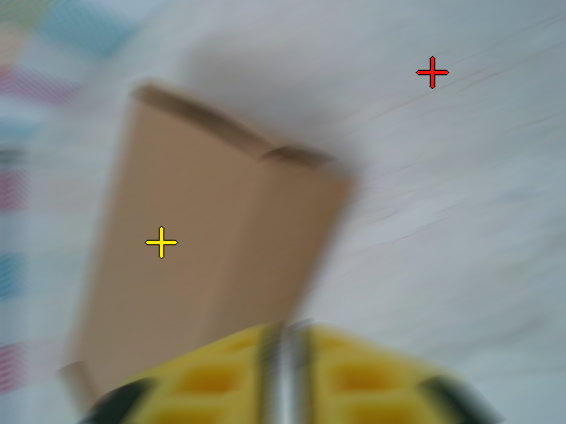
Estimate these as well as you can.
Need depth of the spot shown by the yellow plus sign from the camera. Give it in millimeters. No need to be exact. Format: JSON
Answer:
{"answer_mm": 242}
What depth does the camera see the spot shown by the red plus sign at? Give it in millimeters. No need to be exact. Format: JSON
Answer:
{"answer_mm": 180}
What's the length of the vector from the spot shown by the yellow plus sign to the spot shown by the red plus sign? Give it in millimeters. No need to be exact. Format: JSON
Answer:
{"answer_mm": 198}
